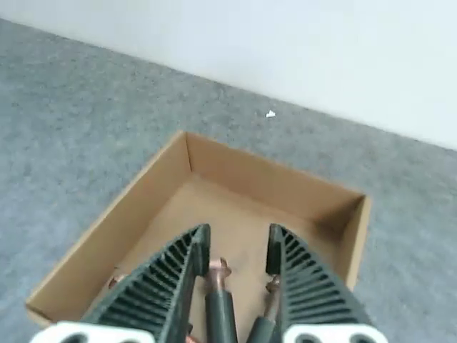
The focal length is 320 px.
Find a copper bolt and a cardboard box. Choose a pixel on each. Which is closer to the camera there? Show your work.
Copper bolt: pixel (219, 271), depth ≈ 22.2 cm
Cardboard box: pixel (198, 181), depth ≈ 28.8 cm
Depths: 22.2 < 28.8
Answer: copper bolt
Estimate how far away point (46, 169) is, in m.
0.297
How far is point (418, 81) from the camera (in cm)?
30.7
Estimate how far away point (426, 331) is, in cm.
21.2
